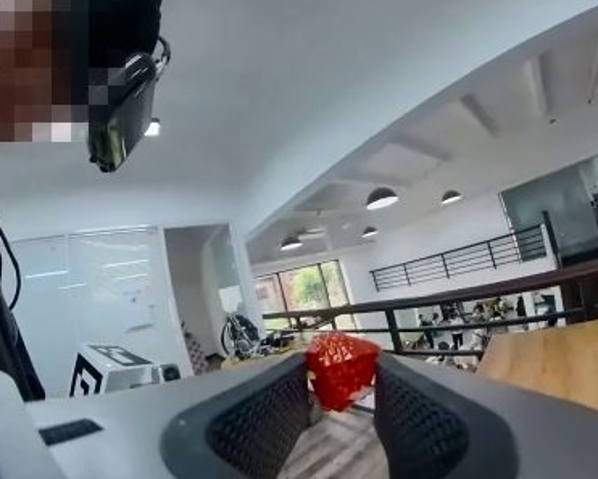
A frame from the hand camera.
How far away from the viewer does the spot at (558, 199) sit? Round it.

around 147 in

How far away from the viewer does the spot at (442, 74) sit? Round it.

around 43 in

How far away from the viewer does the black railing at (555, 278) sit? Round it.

around 30 in

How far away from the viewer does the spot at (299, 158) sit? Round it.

around 91 in

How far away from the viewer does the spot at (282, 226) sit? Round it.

around 265 in

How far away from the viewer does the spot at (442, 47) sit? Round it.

around 42 in

